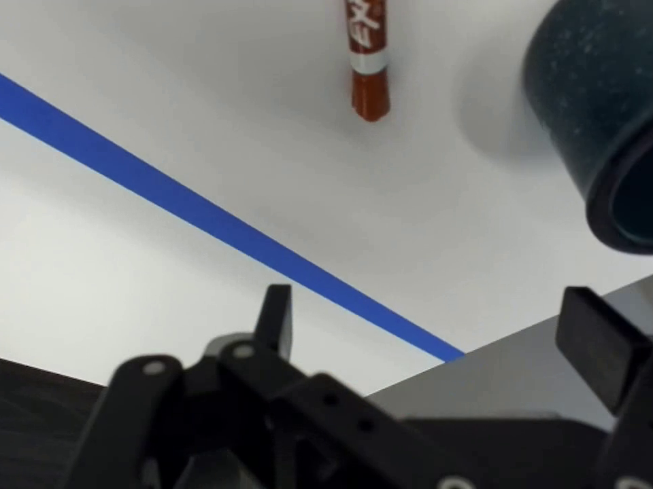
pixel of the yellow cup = Not in this picture.
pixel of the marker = column 369, row 62
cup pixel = column 624, row 94
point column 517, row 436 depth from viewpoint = 9.1 cm.
